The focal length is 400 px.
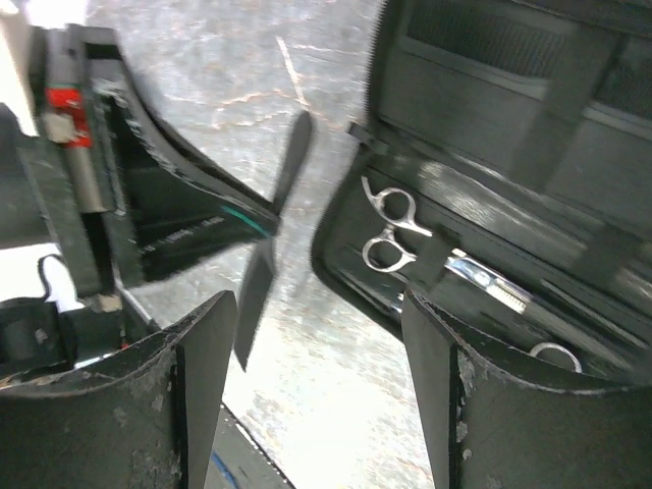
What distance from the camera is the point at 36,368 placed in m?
0.385

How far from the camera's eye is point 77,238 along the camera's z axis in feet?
0.482

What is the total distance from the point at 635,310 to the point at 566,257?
0.125 ft

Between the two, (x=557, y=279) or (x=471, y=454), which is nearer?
(x=471, y=454)

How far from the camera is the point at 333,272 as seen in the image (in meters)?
0.293

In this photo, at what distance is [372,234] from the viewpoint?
0.271 m

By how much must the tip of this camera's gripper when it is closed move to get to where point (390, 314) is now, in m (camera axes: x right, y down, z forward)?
(0.046, 0.025, 0.118)

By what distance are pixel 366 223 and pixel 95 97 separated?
0.602 ft

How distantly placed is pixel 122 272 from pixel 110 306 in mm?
16

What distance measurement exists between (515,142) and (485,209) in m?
0.040

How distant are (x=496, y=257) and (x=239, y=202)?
0.145 meters

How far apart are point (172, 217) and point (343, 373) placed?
189mm

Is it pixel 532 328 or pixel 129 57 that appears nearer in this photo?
pixel 532 328

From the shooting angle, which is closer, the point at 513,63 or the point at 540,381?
the point at 540,381

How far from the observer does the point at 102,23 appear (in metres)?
0.481

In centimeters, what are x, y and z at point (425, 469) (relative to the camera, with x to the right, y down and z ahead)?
(7.0, 15.5, 27.3)

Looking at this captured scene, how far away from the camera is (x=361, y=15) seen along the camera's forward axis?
272 millimetres

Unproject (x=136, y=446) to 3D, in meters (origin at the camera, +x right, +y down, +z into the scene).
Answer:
(-0.033, 0.036, 0.070)

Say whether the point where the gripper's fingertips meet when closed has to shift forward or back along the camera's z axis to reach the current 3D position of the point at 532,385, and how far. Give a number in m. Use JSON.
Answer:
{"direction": "back", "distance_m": 0.084}

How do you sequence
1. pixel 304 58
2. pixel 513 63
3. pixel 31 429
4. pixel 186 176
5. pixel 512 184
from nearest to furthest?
1. pixel 31 429
2. pixel 186 176
3. pixel 513 63
4. pixel 512 184
5. pixel 304 58

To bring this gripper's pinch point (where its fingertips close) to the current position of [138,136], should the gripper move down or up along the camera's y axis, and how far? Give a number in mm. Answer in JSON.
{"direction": "up", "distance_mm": 59}

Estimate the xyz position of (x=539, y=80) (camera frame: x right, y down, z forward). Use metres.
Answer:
(0.102, -0.078, 0.187)

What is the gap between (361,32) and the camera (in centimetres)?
27.3

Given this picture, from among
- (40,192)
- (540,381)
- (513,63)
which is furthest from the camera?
(513,63)

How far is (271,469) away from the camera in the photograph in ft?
1.202

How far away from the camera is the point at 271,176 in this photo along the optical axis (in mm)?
336

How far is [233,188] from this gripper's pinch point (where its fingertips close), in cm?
8.2
